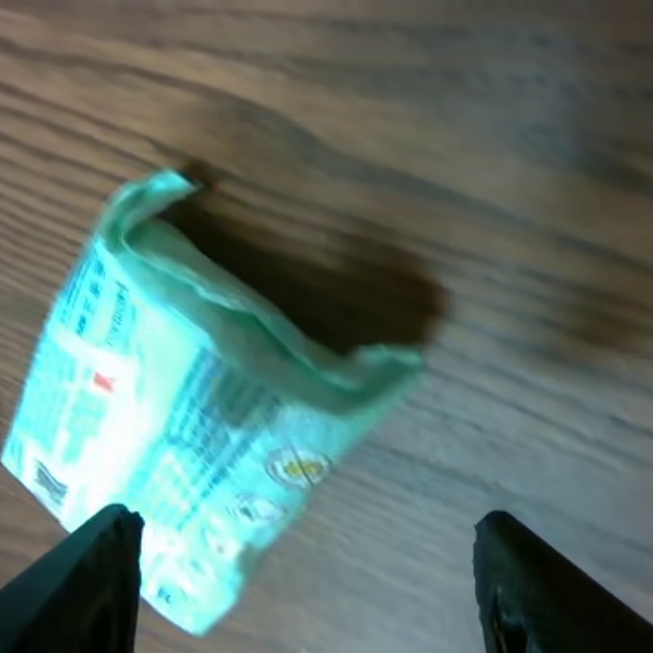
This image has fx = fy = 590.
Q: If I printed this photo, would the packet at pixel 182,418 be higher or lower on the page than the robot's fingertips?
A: higher
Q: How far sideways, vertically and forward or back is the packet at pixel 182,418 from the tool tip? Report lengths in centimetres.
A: left: 2.7 cm / up: 0.6 cm / forward: 2.6 cm
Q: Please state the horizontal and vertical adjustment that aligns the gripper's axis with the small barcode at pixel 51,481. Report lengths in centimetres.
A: left: 6.9 cm / down: 2.8 cm
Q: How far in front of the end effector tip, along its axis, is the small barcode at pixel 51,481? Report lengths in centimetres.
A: 4.8 cm
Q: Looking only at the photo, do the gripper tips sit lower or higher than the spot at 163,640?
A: higher
